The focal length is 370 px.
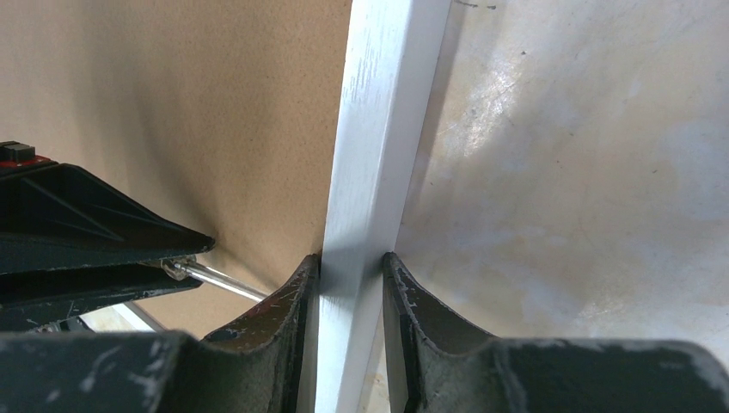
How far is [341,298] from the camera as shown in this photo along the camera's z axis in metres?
0.143

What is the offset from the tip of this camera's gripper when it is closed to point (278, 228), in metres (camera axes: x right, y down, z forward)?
(-0.039, -0.011, 0.035)

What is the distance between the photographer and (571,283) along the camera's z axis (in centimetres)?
11.8

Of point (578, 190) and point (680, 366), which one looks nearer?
point (680, 366)

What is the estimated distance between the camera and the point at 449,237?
0.449 feet

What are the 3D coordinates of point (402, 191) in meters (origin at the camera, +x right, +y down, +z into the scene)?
(0.014, -0.006, 0.134)

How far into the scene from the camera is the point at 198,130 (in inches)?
7.67

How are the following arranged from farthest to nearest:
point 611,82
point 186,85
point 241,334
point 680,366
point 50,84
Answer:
point 50,84
point 186,85
point 611,82
point 241,334
point 680,366

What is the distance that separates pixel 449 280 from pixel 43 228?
16.9 cm

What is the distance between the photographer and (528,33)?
0.101 metres

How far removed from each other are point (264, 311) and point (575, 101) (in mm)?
98

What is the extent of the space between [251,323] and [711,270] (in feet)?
0.386

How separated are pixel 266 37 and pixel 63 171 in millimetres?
119

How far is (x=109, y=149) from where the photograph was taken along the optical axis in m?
0.259

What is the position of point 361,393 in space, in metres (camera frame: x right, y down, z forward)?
(-0.002, 0.092, 0.185)

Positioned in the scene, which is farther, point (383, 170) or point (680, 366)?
point (383, 170)

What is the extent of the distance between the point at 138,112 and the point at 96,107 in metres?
0.055

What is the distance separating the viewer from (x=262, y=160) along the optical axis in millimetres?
174

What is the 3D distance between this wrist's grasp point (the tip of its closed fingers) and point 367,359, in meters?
0.053

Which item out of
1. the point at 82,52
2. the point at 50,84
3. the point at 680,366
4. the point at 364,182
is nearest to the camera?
the point at 680,366

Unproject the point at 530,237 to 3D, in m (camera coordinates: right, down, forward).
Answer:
(0.054, 0.009, 0.120)

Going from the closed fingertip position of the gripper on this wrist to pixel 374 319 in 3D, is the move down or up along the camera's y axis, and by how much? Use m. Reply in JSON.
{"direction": "down", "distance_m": 0.026}

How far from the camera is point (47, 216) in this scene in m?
0.160

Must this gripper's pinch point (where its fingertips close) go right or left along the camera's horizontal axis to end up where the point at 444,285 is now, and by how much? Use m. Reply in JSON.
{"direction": "right", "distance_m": 0.035}

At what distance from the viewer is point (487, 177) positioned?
121mm

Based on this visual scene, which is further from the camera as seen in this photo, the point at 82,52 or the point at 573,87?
the point at 82,52

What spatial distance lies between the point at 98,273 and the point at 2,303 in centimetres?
3.2
